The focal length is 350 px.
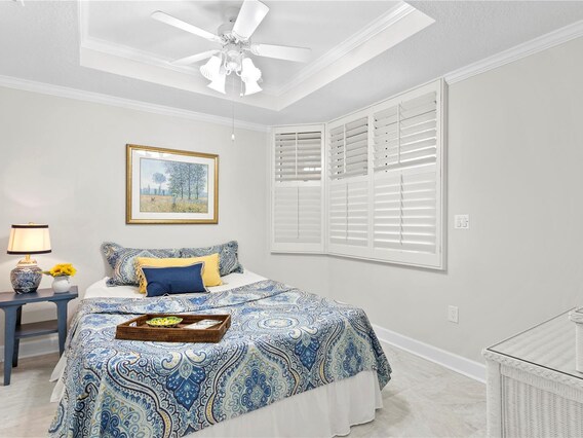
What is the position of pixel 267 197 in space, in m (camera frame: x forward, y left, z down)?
(4.35, 0.29, -0.26)

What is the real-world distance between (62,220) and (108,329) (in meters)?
1.82

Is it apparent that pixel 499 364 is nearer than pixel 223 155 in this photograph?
Yes

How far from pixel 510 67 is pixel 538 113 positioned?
0.41 m

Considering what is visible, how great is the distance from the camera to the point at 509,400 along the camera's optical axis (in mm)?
750

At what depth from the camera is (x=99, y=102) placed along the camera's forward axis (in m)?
3.41

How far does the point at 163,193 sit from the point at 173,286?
3.88ft

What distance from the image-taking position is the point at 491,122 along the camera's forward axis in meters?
2.54

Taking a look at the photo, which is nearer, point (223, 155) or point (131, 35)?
point (131, 35)

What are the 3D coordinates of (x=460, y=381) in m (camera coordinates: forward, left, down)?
(2.57, -1.25, 1.20)

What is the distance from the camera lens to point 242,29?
2135mm

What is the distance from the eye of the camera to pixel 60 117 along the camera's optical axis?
3.25 m

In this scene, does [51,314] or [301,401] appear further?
[51,314]

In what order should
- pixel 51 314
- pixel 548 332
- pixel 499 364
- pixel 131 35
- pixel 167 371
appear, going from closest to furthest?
1. pixel 499 364
2. pixel 548 332
3. pixel 167 371
4. pixel 131 35
5. pixel 51 314

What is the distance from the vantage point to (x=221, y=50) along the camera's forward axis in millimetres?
2470

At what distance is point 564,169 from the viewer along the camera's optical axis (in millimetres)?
2142

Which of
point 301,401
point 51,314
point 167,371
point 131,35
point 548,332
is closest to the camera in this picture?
point 548,332

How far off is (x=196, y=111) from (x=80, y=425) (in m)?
3.12

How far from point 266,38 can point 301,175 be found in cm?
177

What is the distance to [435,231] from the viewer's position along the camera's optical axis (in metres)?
2.89

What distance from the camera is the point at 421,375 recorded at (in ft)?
8.81

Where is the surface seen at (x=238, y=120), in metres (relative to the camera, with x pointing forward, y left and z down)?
(4.13, 0.61, -1.14)

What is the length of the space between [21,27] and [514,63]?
326 cm
